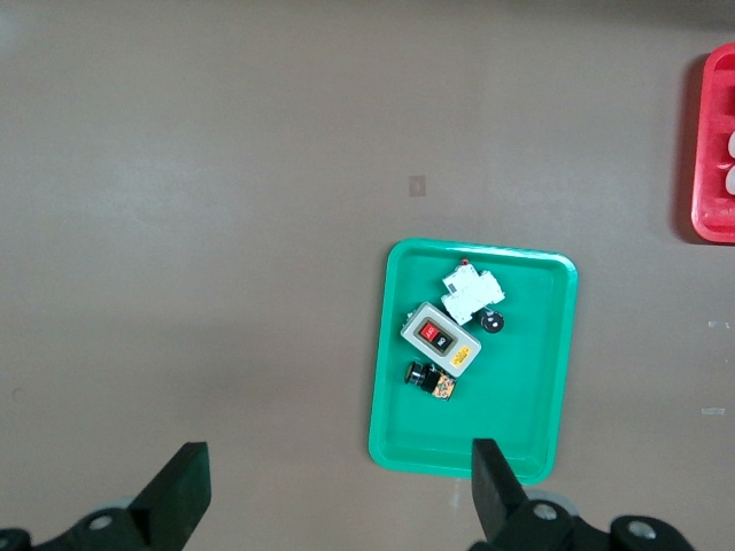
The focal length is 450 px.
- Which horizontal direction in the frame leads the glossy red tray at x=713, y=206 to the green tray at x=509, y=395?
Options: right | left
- left
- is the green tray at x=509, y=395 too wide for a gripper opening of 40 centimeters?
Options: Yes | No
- No
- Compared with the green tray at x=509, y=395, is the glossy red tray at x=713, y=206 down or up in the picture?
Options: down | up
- up
